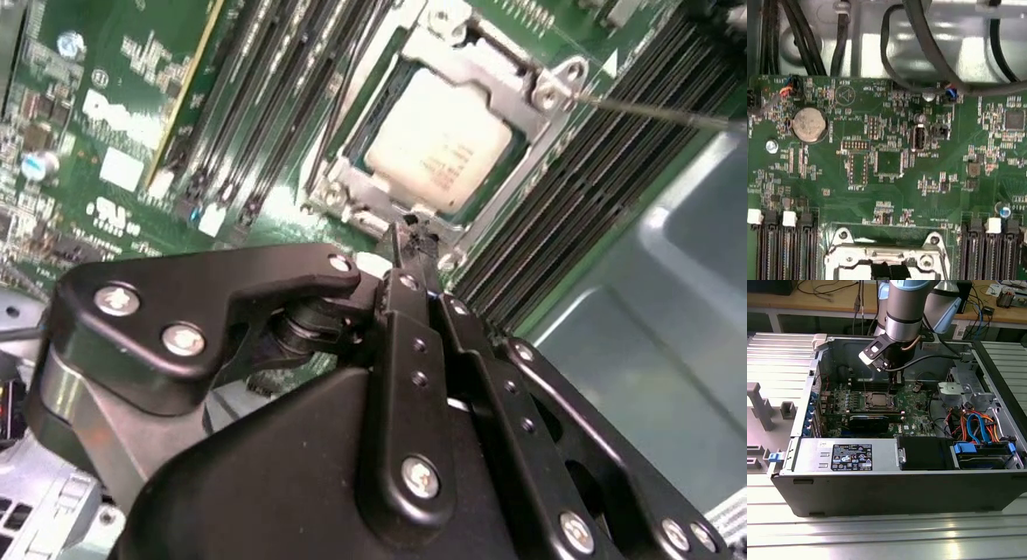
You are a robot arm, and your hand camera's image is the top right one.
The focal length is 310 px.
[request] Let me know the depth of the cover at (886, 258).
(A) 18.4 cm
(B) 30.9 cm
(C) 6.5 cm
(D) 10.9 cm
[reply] A
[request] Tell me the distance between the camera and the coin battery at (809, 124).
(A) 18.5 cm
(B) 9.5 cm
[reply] A
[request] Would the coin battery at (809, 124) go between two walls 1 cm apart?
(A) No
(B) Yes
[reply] A
